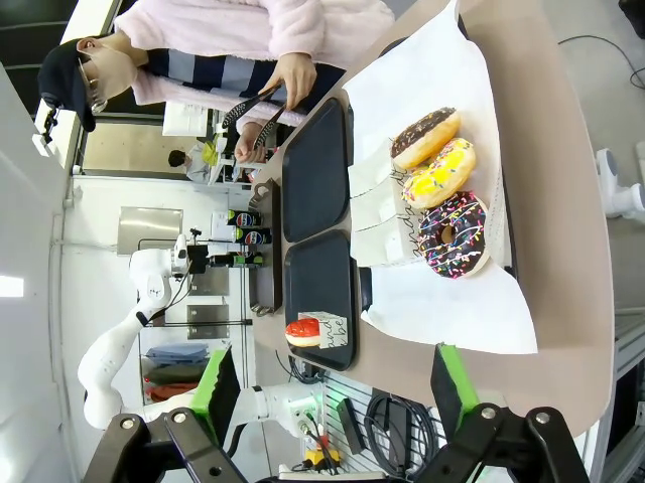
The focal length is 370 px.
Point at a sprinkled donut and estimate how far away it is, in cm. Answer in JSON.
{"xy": [450, 230], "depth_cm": 35.1}
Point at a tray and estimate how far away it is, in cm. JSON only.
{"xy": [318, 266], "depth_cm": 70.1}
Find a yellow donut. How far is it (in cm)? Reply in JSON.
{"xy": [430, 185], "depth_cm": 34.7}
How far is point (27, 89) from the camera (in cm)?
282.8
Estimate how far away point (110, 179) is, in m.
3.611
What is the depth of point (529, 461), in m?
0.078
